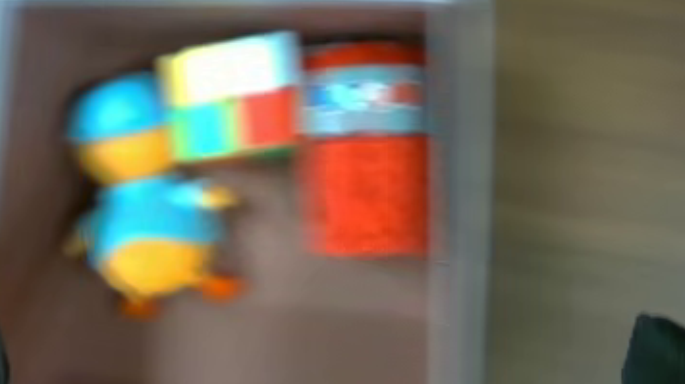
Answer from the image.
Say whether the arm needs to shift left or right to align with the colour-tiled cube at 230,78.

Left.

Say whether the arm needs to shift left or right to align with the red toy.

Right.

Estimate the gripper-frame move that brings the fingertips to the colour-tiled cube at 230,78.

4.1 centimetres to the left; 3.1 centimetres down; 18.8 centimetres forward.

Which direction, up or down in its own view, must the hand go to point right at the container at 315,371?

Down.

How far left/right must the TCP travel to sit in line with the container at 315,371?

0.3 centimetres to the left.

